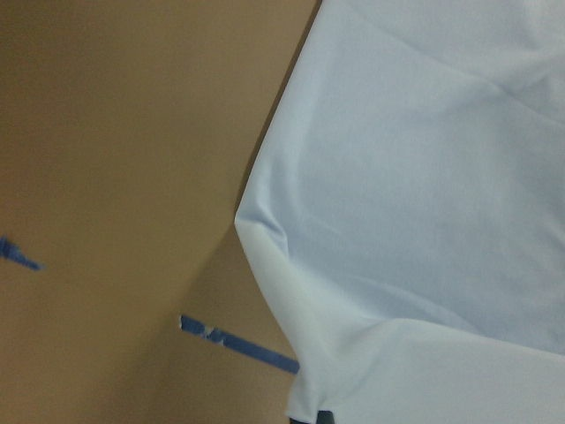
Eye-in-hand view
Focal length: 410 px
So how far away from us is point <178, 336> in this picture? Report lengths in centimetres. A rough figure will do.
29 centimeters.
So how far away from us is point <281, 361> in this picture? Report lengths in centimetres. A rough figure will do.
31 centimeters.
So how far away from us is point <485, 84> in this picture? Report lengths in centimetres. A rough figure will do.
32 centimeters.
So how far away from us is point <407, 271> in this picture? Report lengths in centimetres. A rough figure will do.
32 centimeters.
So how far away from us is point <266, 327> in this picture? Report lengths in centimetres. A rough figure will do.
30 centimeters.
